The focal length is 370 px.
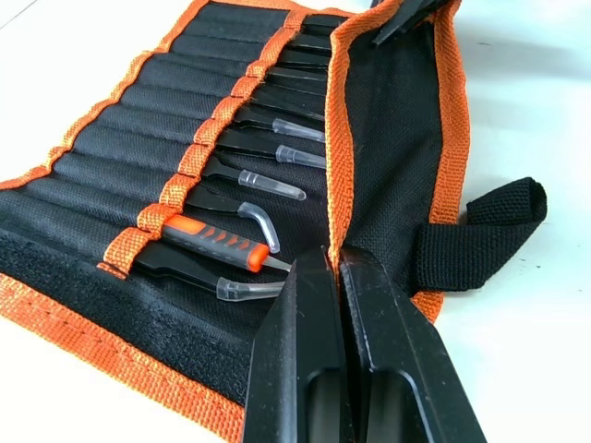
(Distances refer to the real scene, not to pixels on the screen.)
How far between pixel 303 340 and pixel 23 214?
11.9 cm

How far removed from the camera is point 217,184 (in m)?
0.138

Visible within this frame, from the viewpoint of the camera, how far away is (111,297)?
106 mm

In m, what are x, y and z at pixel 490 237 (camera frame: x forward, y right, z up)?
(0.110, 0.059, -0.005)

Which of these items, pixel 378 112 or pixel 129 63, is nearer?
pixel 378 112

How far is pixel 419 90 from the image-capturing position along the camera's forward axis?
0.149m

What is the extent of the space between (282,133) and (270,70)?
0.041m

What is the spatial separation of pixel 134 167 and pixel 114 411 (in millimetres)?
87

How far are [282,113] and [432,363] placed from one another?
122mm

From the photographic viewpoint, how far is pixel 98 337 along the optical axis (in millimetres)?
101

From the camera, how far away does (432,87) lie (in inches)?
5.93

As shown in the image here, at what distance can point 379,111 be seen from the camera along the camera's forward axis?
139 mm

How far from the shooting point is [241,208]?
0.128 m

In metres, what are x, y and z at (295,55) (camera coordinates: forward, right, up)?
(0.174, 0.000, 0.079)

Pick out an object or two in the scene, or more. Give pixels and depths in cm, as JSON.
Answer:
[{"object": "orange handle", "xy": [216, 241], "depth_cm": 11.9}, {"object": "black strap", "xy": [480, 230], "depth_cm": 11.2}]

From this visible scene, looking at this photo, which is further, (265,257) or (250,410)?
(265,257)

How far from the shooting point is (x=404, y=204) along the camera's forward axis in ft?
0.390
